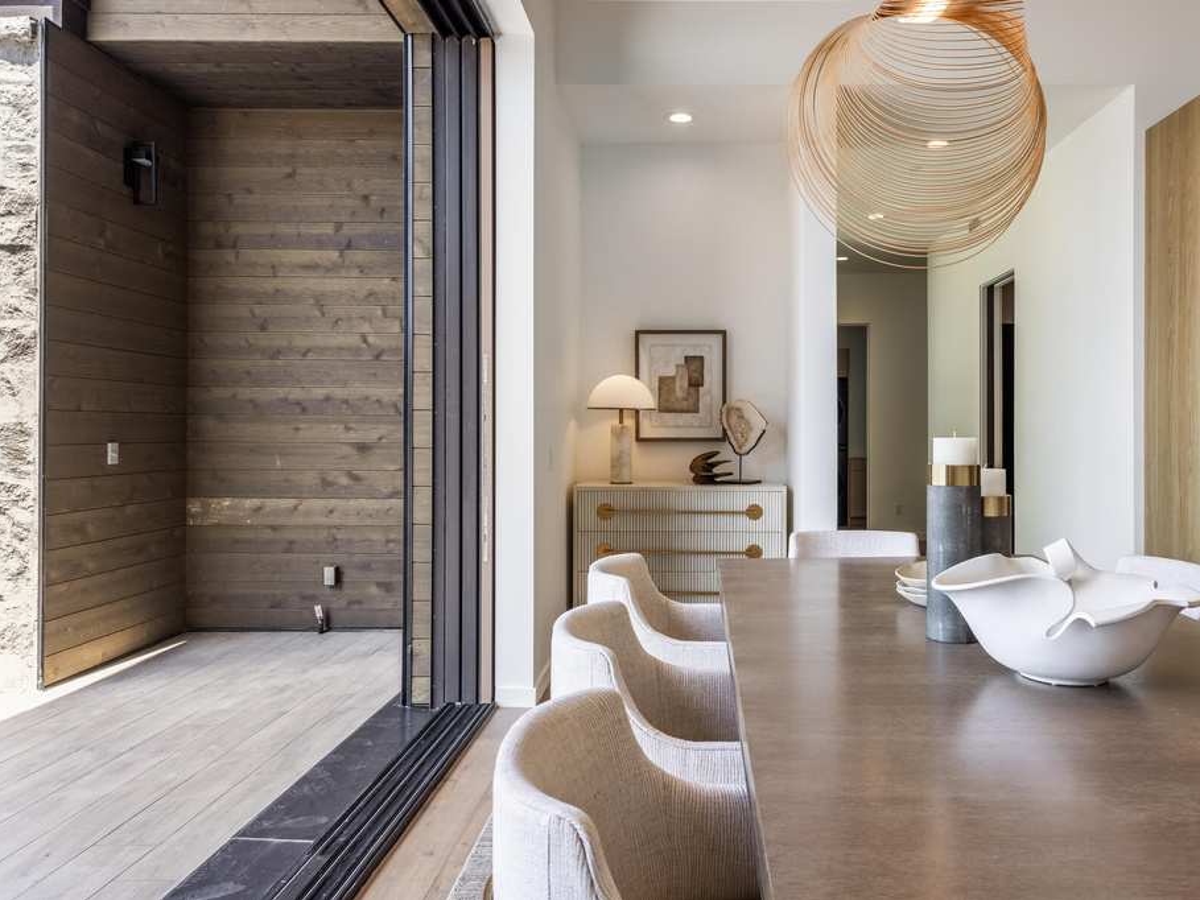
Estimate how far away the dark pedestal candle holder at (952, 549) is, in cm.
141.4
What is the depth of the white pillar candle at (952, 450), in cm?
141.1
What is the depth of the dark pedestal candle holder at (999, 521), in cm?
145.9
